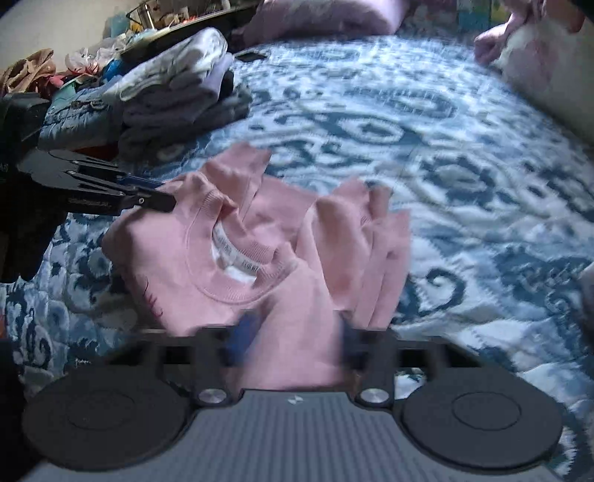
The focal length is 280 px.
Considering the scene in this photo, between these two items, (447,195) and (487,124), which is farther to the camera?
(487,124)

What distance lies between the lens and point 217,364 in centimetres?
7.0

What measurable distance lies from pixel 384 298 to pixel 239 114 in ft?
1.285

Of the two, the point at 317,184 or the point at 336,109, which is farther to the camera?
the point at 336,109

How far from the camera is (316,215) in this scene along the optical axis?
0.211 m

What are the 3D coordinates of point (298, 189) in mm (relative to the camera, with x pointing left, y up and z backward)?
(-4, 56, -248)

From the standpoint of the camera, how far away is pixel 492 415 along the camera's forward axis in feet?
0.139

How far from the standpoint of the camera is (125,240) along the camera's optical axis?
7.36 inches

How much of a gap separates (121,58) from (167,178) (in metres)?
1.264

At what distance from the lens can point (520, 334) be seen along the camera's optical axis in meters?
0.160

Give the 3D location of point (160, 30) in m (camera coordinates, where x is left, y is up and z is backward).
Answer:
(0.623, 1.031, -0.870)

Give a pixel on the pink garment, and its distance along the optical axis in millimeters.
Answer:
(290, 334), 130 millimeters

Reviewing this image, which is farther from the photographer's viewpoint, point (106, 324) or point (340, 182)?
point (340, 182)

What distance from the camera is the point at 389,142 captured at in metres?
0.325

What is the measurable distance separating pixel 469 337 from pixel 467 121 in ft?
1.187

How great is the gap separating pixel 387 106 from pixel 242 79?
0.400 m

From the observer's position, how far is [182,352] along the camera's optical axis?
78 mm

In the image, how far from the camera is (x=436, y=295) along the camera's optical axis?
198 mm
